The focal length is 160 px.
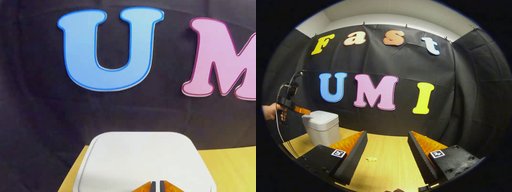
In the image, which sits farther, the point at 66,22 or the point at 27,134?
the point at 27,134

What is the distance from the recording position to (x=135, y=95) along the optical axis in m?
0.52

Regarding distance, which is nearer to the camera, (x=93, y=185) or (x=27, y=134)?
(x=93, y=185)

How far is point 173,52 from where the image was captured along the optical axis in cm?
45.0

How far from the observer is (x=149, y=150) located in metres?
0.24

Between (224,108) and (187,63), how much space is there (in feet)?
0.84

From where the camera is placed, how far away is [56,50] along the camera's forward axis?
463mm

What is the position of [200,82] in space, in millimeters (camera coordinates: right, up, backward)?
(242, 56, -475)

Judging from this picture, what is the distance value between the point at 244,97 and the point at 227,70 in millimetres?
155

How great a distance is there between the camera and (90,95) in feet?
1.74

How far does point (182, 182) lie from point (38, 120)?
63.4cm

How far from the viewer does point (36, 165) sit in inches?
24.31

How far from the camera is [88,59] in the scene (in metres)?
0.47

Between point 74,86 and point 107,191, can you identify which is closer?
point 107,191

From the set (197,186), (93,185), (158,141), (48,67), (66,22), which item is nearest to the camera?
(197,186)

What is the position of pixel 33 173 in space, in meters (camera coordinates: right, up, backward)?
(-0.527, -0.427, -0.595)

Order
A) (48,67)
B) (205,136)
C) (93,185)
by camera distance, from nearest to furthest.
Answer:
1. (93,185)
2. (48,67)
3. (205,136)

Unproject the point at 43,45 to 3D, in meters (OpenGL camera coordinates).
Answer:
(-0.305, 0.209, -0.457)

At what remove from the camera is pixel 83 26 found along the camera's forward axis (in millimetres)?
426

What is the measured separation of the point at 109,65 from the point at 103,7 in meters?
0.23

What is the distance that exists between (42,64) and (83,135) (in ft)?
1.20

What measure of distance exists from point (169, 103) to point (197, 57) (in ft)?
0.67

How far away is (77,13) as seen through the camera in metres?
0.41
